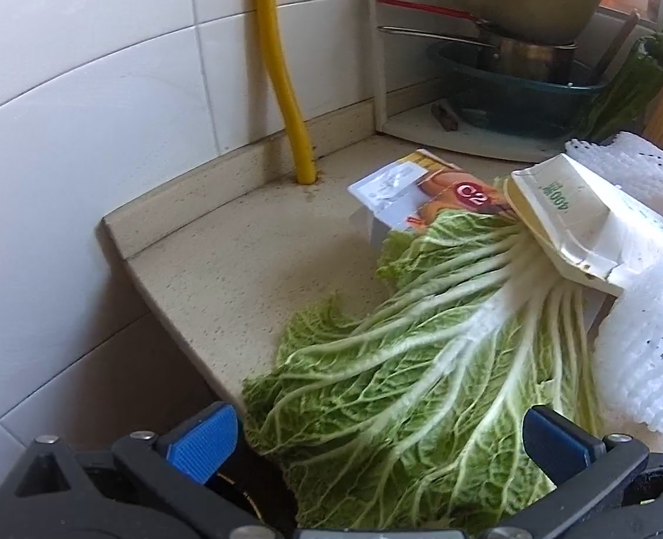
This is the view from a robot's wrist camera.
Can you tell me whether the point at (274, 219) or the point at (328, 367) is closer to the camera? the point at (328, 367)
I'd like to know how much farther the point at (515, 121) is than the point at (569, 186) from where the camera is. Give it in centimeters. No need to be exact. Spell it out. twenty centimetres
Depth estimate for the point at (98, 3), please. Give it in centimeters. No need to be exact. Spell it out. twenty-two centimetres
